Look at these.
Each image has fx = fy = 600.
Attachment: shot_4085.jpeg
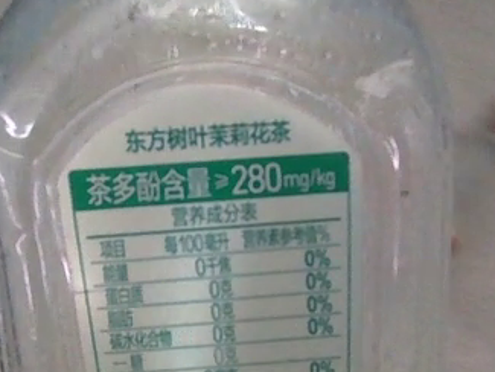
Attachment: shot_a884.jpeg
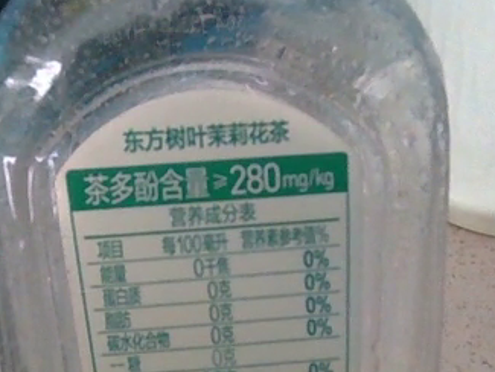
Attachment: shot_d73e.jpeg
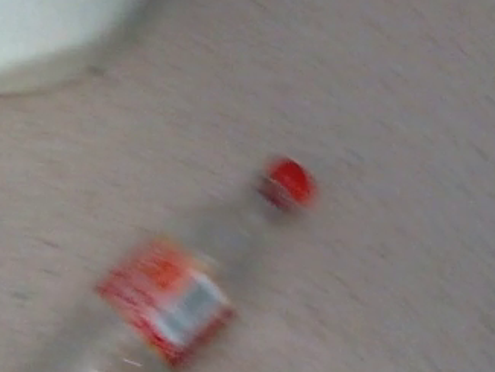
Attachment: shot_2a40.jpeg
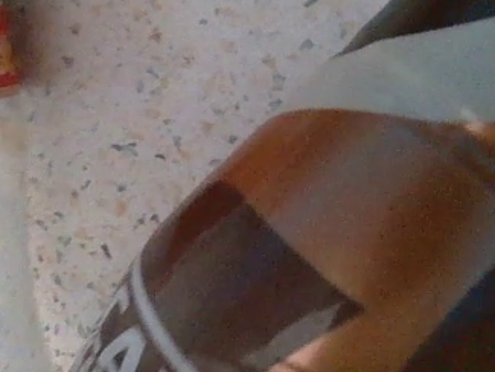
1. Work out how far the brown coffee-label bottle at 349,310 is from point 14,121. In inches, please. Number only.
4.2
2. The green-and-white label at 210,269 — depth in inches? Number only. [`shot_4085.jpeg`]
2.5
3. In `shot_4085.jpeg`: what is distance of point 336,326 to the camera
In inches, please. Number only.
2.6
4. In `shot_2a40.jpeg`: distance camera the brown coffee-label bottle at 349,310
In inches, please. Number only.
2.3
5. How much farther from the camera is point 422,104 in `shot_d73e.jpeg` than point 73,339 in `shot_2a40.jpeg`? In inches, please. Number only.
10.0
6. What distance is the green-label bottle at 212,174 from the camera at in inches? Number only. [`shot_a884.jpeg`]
2.4
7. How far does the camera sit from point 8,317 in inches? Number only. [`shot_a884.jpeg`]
2.6
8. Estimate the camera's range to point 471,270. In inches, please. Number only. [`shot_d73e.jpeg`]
13.9
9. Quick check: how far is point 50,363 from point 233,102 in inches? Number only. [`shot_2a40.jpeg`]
3.6
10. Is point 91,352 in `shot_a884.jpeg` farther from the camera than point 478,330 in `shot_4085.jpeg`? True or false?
False
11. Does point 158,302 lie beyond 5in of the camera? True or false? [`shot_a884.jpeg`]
False
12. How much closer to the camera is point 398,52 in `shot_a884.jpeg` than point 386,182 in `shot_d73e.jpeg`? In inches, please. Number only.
12.2
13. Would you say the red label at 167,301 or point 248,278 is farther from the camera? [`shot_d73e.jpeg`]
point 248,278
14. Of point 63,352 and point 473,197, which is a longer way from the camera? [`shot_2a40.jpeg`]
point 63,352
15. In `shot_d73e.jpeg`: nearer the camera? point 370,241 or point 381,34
point 370,241
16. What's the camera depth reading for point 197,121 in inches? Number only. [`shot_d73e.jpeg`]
15.4
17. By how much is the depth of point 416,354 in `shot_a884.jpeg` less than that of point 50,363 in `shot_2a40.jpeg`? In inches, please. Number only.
3.5
